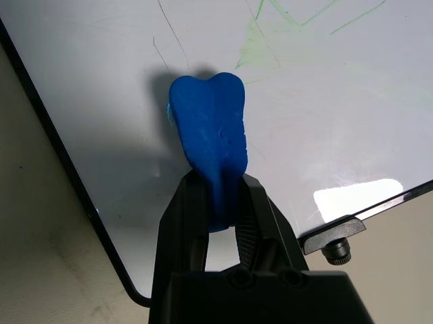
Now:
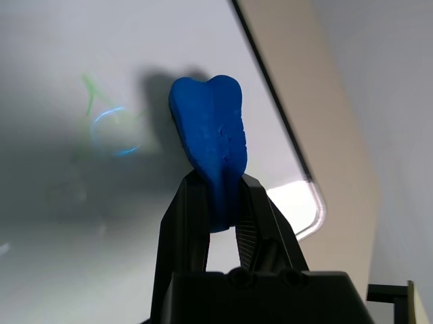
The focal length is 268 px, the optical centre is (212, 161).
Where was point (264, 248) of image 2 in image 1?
on the gripper
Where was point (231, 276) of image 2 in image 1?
on the gripper
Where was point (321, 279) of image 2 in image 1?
on the gripper
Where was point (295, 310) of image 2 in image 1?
on the gripper
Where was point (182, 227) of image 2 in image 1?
on the gripper
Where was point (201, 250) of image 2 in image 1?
on the gripper
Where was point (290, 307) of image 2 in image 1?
on the gripper
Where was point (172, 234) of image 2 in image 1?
on the gripper
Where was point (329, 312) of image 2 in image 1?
on the gripper
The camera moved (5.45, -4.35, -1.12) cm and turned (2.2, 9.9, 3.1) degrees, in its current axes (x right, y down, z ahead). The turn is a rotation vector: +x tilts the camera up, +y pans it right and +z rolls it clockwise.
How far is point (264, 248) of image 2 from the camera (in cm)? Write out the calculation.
Same point in image 1: it moves with the camera, so can't triangulate
Estimated depth ≈ 8.8 cm
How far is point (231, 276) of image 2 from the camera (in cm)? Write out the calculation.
Same point in image 1: it moves with the camera, so can't triangulate
Estimated depth ≈ 6.5 cm
